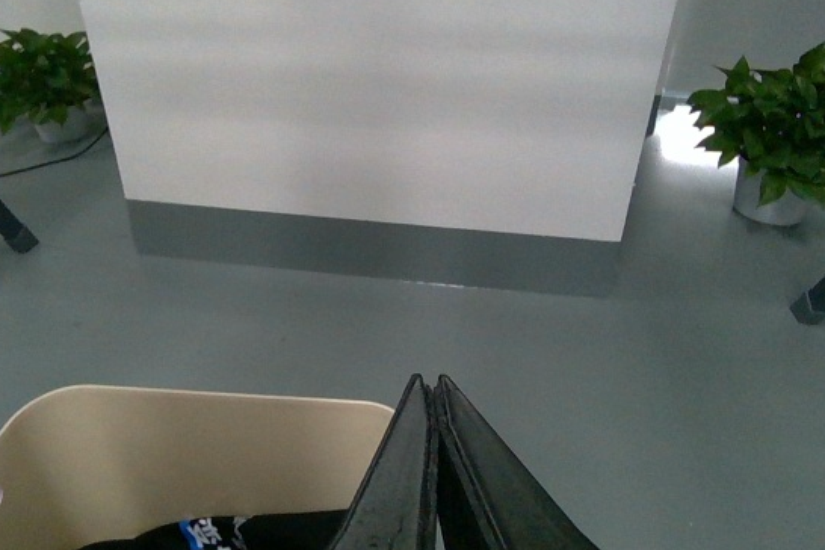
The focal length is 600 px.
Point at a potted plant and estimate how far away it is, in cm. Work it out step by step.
Pixel: (780, 120)
Opposite edges: (764, 70), (792, 223)
Size in pixels = sqrt((792 - 764)^2 + (223 - 70)^2) = 156 px
Actual size: about 32.3 cm
Depth = focal length * actual size / size in pixels = 600 * 32.3 / 156 = 124.2 cm
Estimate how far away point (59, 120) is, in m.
1.59
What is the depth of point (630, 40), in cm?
81.6
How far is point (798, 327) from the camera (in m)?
0.98
